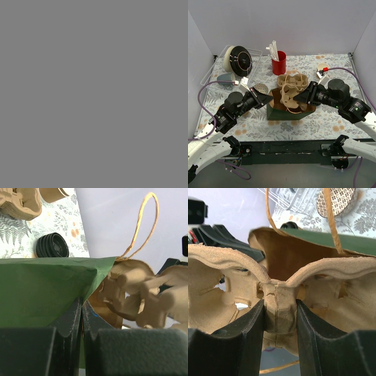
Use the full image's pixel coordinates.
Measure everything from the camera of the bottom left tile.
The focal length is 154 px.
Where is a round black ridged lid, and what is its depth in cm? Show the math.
Position in the image: (52, 246)
Edges: (35, 245), (66, 244)
Apparent span = √((66 - 35)² + (245 - 244)²) = 31 px
Physical span ≈ 9.9 cm
Distance from the camera = focal length · physical span / apparent span = 154 · 9.9 / 31 = 49.2 cm
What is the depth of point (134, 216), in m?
0.705
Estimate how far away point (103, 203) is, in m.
0.764
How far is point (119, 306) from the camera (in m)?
0.238
